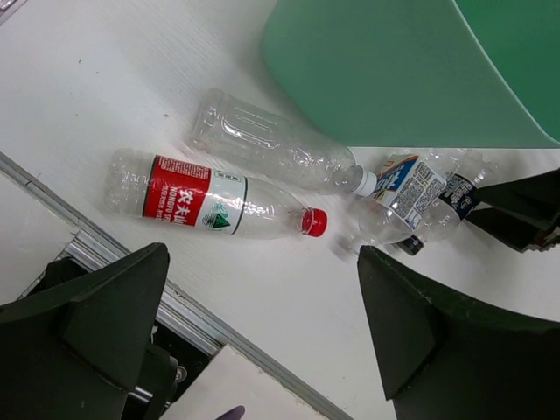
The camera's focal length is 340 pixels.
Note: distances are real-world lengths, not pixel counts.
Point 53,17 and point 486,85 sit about 36.8cm from each other.
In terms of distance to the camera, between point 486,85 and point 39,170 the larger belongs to point 39,170.
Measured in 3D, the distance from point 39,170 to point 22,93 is 7.3cm.
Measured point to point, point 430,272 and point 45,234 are 47.8cm apart.
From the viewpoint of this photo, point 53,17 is 32.0cm away.
